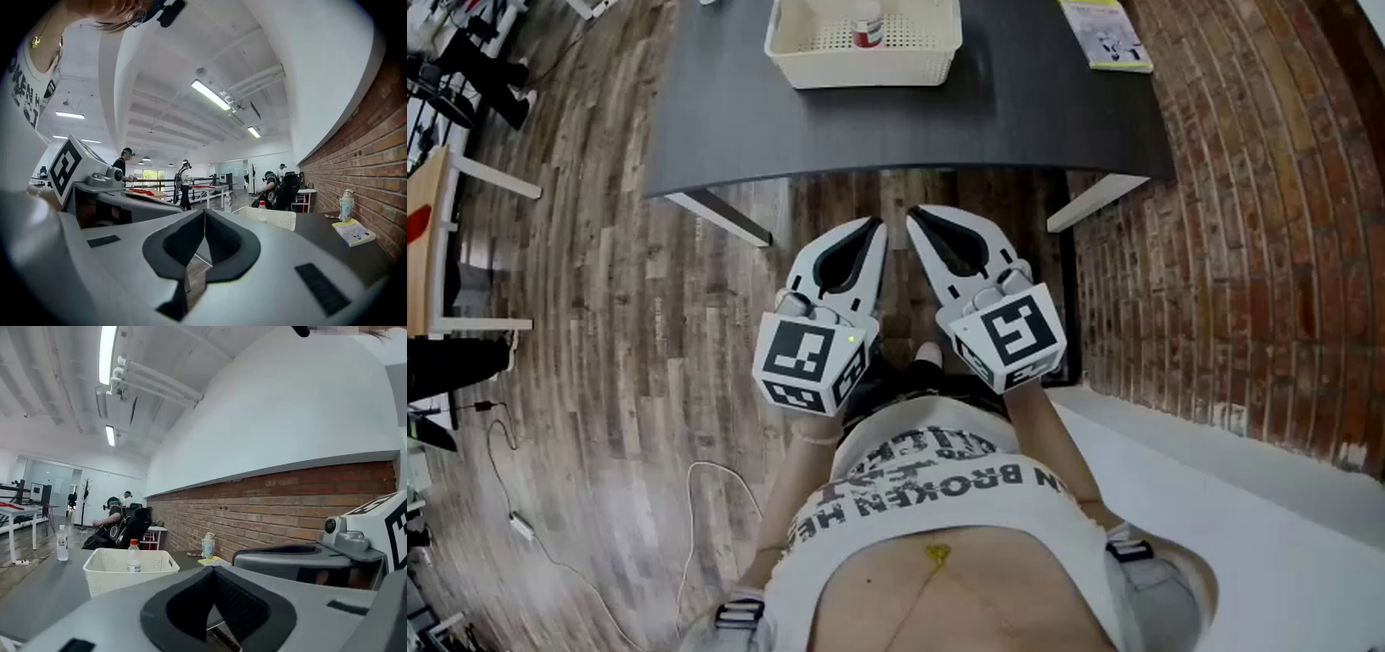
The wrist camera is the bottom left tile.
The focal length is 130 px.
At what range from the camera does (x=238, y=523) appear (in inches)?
36.46

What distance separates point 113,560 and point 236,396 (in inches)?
61.68

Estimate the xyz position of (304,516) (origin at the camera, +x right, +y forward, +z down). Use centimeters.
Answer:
(53.4, 55.2, 13.5)

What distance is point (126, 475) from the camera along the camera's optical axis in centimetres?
463.3

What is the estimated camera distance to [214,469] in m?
1.13

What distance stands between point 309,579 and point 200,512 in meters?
1.36

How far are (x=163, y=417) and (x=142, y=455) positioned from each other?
2.75m

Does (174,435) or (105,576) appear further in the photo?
(174,435)

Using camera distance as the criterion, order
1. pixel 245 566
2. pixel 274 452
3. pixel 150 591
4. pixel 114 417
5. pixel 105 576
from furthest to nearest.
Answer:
pixel 114 417 > pixel 274 452 > pixel 105 576 > pixel 245 566 > pixel 150 591

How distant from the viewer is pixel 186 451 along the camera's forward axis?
5.932ft

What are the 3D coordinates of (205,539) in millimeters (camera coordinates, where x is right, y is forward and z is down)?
(8, 1019, 422)

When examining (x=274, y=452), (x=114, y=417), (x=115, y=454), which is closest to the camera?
(x=274, y=452)

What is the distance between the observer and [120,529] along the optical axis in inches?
59.79

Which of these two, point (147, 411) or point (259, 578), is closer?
point (259, 578)

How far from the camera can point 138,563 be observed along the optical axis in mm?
462

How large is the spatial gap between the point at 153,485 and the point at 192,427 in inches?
87.31

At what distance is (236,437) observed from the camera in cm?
96.2

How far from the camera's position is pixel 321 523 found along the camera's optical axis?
1.555ft

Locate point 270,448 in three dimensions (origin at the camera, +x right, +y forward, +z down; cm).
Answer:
(38.7, 69.2, -24.5)

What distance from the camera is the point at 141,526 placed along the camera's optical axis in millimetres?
1518

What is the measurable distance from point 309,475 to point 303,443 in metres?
0.18

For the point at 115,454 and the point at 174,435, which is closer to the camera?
the point at 174,435

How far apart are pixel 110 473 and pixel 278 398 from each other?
17.580 feet
